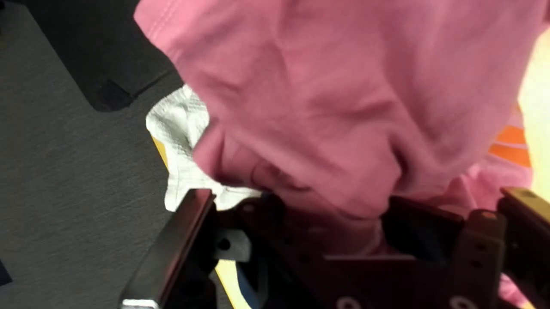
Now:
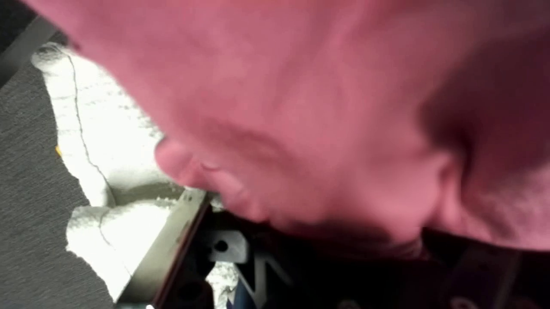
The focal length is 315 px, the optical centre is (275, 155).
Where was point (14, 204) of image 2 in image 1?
[56, 208]
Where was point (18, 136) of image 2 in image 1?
[74, 151]
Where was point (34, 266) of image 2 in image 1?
[57, 268]
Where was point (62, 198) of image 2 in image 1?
[95, 207]
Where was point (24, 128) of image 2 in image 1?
[80, 145]
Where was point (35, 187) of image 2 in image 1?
[76, 195]
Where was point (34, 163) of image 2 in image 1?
[80, 175]
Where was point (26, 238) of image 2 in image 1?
[57, 241]
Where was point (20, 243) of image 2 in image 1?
[51, 245]
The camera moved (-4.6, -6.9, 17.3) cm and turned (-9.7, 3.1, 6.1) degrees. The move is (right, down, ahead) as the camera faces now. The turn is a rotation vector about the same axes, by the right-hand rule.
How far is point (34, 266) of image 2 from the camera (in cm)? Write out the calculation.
Match in image 1: (57, 268)
Lens distortion: small
Without the rotation = (57, 268) rotated by (9.7, -3.1, -6.1) degrees = (53, 237)
Parallax in y = 237 − 266 = -29 px
Pixels from centre = 237 − 155 = 82 px
Depth = (focal length × move down − pixels from centre × move ahead) ÷ parallax = (315 × (-6.9) − 82 × 17.3) ÷ (-29) = (-2173.5 − 1418.6) ÷ (-29) = -3592.1 ÷ (-29) = 123.9 cm
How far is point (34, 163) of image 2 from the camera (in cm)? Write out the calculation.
Match in image 1: (80, 175)
Lens distortion: small
Without the rotation = (80, 175) rotated by (9.7, -3.1, -6.1) degrees = (57, 144)
Parallax in x = 57 − 34 = 23 px
Pixels from centre = 57 − 275 = -218 px
Depth = (focal length × move right − pixels from centre × move ahead) ÷ parallax = (315 × (-4.6) − (-218) × 17.3) ÷ 23 = (-1449 − (-3771.4)) ÷ 23 = 2322.4 ÷ 23 = 101.0 cm
